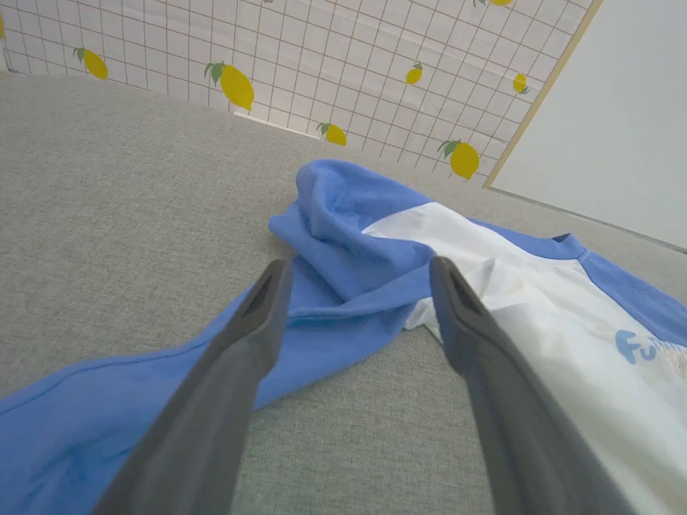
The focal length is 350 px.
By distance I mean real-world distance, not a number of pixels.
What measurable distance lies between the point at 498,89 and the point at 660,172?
0.697 m

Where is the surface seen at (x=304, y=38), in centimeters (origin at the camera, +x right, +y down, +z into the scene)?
(-8.3, -47.0, 72.3)

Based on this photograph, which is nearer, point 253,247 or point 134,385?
point 134,385

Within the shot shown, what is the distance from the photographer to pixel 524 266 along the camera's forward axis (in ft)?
0.822

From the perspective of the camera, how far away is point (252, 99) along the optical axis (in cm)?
82.1

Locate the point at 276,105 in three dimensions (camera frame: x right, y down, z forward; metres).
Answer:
(-0.160, -0.368, 0.826)

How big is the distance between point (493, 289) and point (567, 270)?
12.1 centimetres

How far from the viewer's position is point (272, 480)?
13.5cm

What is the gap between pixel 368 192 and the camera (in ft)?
0.761

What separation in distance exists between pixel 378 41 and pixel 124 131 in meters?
0.621

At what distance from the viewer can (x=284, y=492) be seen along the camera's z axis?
133 mm

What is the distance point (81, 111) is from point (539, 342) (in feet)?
1.245

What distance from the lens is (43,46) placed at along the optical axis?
2.526ft

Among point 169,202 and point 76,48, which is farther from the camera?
point 76,48

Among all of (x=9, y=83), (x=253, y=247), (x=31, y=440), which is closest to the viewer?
(x=31, y=440)

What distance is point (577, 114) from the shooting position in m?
0.932

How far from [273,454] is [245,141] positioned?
26.8 centimetres

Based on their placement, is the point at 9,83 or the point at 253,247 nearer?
the point at 253,247

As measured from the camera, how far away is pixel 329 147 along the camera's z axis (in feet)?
1.217

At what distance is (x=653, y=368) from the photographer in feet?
0.699

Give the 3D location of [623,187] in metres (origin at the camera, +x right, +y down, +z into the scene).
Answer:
(0.891, -0.224, 1.066)

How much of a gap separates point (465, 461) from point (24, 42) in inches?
46.03

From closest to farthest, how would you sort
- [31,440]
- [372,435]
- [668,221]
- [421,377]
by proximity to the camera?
1. [31,440]
2. [372,435]
3. [421,377]
4. [668,221]
